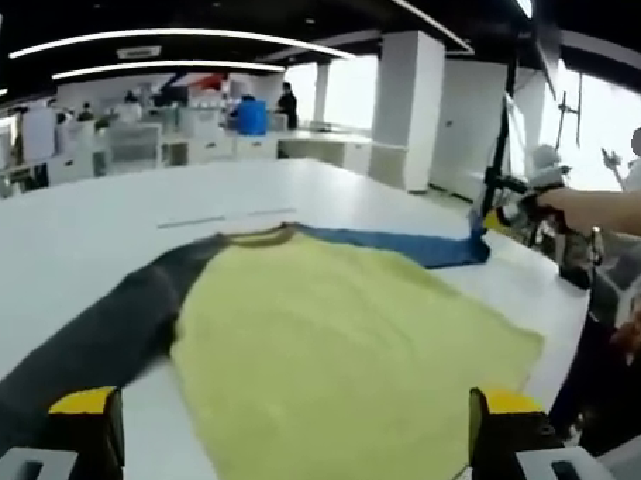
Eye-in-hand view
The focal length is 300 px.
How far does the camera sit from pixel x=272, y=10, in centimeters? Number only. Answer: 370.1
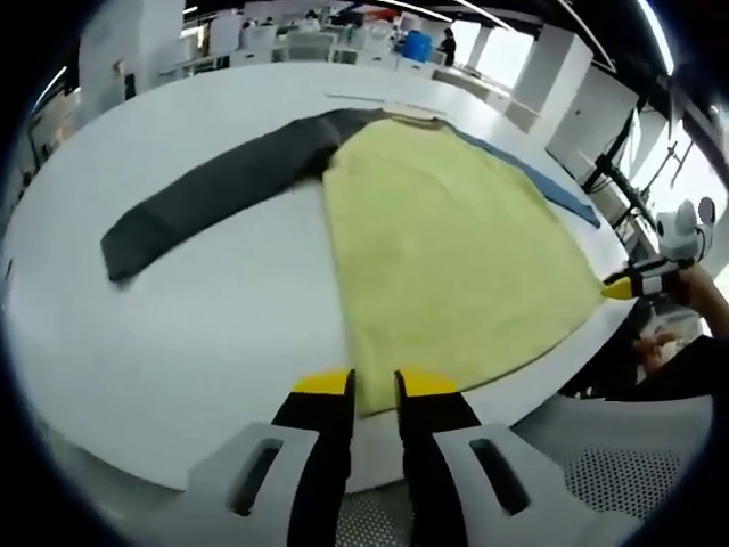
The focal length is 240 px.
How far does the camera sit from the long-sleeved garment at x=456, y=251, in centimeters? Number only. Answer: 20.2
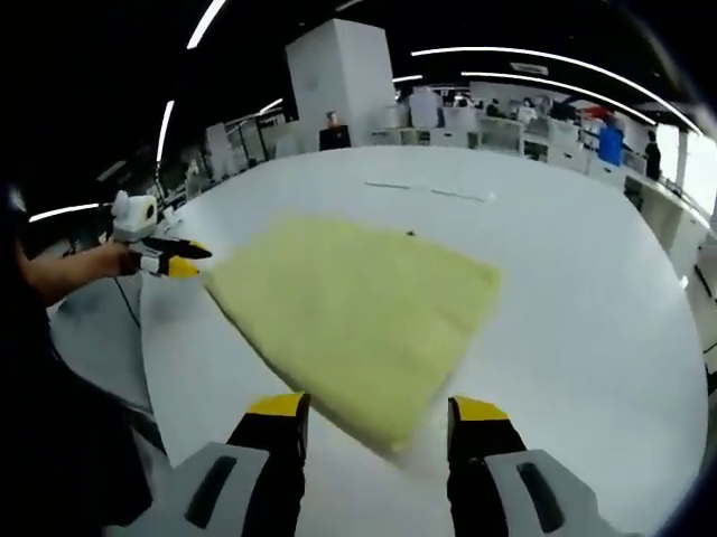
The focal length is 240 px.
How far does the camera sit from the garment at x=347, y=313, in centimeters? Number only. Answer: 22.0
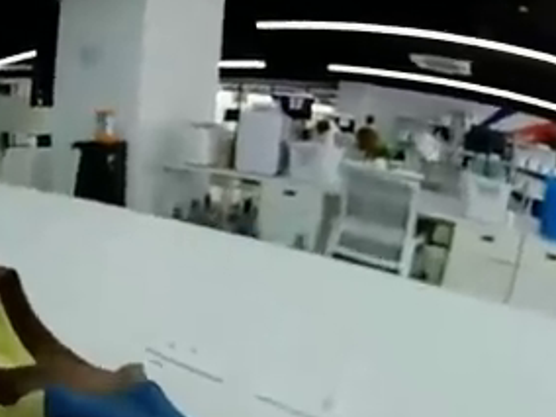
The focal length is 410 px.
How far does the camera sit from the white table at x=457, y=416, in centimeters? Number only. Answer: 43.8
